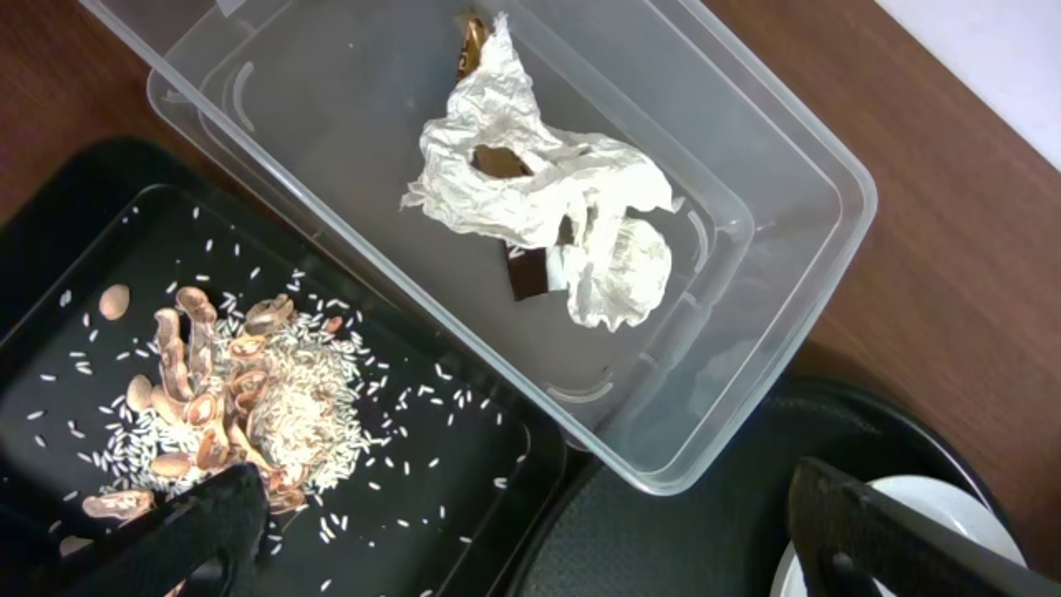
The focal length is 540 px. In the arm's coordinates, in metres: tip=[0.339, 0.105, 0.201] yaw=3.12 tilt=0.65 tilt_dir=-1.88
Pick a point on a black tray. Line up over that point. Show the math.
Black tray: at (108, 231)
Spot straight below the gripper: (450, 419)
Error right in the picture ~ -0.176 m
Error up in the picture ~ 0.095 m
Picture right, in the arm's axes = (cos(yaw), sin(yaw)) = (cos(3.12), sin(3.12)) = (-1.000, 0.022)
Picture up, in the arm's axes = (-sin(yaw), cos(yaw)) = (-0.022, -1.000)
Move = error right * picture right + error up * picture up = -0.176 * (-1.000, 0.022) + 0.095 * (-0.022, -1.000) = (0.174, -0.099) m
New position = tip + move = (0.339, 0.105) + (0.174, -0.099) = (0.513, 0.006) m
Distance to move = sqrt(0.174**2 + (-0.099)**2) = 0.200 m
Lined up to begin with (within 0.02 m)? 0.200 >= 0.02, so no
